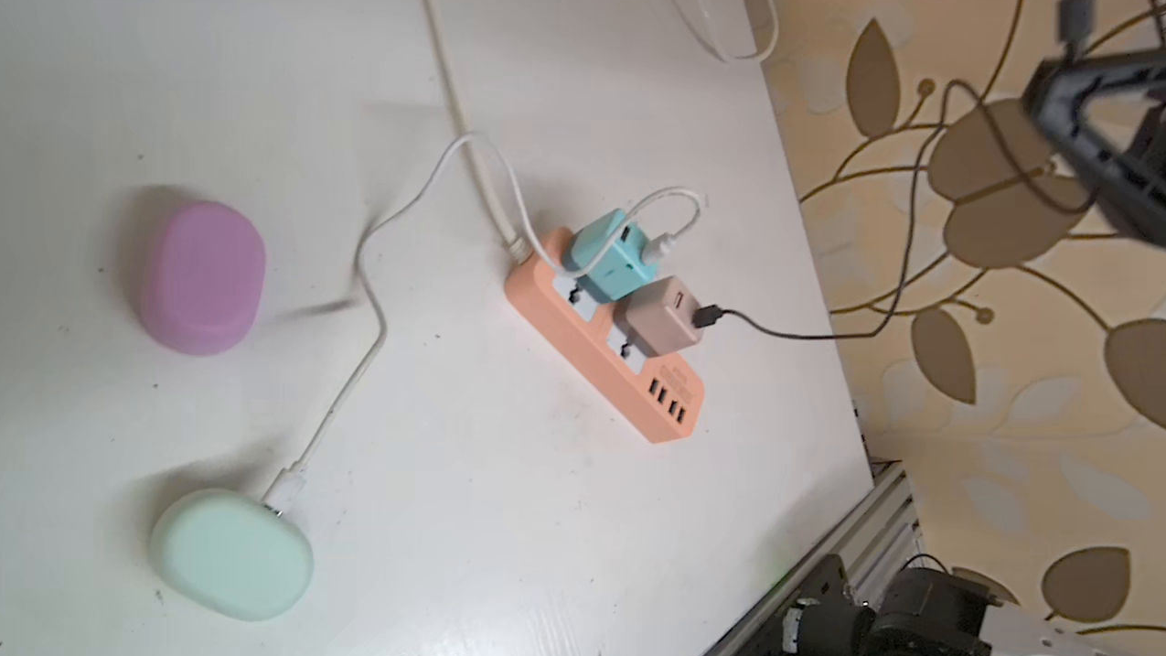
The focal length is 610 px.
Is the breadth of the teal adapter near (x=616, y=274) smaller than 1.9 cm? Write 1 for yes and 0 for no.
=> 0
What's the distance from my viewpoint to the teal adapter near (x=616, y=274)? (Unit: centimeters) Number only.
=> 36.0
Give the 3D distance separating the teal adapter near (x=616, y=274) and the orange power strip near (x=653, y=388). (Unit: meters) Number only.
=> 0.087
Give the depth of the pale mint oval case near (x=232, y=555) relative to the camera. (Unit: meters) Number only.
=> 0.238
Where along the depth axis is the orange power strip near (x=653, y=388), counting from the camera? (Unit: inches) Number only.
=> 16.4
